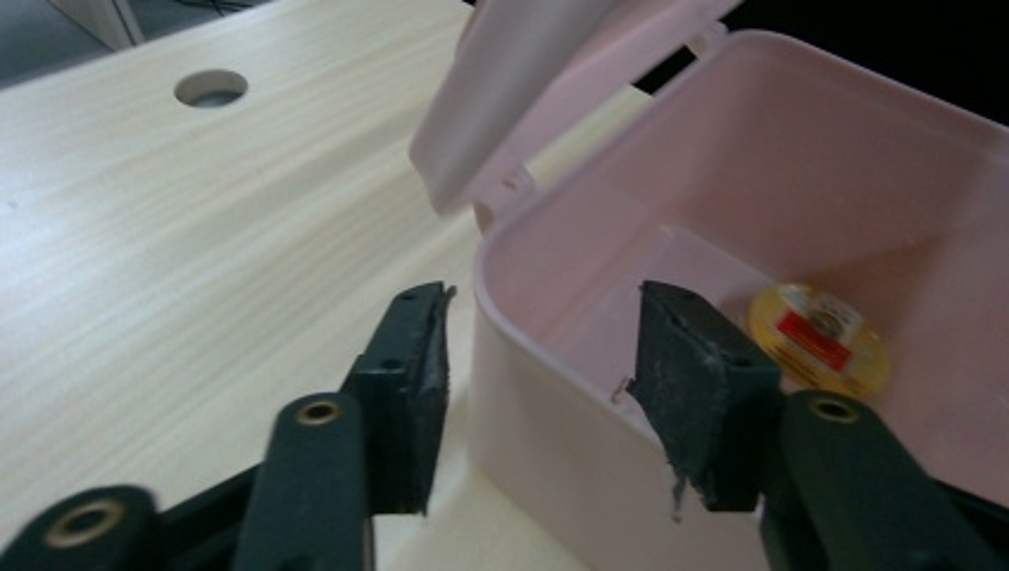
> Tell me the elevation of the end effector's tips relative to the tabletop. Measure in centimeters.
The tips are 13.9 cm up.
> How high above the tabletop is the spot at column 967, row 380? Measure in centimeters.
It's 2.1 cm up.
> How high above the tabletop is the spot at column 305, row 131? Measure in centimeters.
Its height is 0.0 cm.
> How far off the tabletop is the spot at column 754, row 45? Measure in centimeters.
Its height is 12.2 cm.
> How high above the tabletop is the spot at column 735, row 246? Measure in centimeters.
Its height is 1.5 cm.
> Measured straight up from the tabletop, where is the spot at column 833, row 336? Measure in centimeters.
It's 2.8 cm up.
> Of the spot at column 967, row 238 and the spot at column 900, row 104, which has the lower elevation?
The spot at column 967, row 238 is lower.
